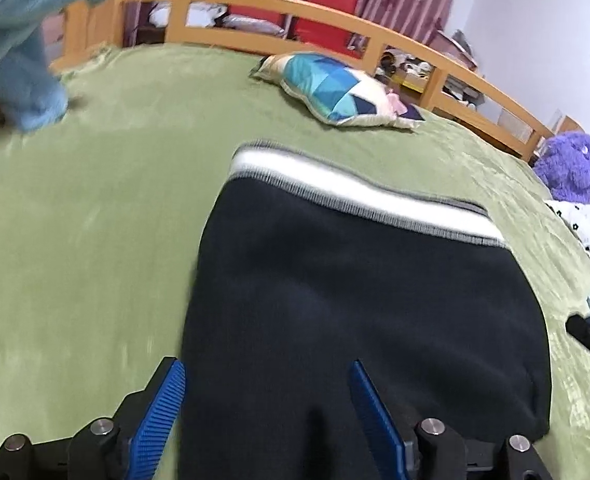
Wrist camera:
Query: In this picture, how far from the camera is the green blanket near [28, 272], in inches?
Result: 7.8
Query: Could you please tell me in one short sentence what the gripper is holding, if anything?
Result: The gripper does not appear to be holding anything.
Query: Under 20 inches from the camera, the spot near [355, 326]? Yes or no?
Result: yes
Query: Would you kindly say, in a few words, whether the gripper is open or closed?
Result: It is open.
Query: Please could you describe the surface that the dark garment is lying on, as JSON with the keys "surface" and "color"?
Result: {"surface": "bed", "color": "green"}
